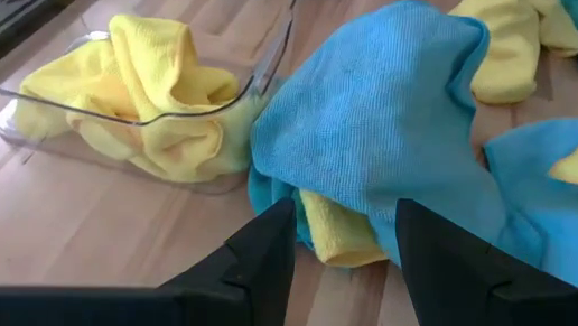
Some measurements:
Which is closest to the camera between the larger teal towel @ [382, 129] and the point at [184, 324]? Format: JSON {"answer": "point at [184, 324]"}
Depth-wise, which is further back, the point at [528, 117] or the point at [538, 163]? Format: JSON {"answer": "point at [528, 117]"}
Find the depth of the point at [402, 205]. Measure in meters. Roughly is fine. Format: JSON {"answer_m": 0.10}
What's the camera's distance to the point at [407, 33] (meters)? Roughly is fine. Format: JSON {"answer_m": 0.23}
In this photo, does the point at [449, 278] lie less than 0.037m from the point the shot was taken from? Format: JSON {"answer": false}
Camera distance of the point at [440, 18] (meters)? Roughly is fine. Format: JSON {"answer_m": 0.24}
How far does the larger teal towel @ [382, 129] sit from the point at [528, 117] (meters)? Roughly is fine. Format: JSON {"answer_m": 0.22}
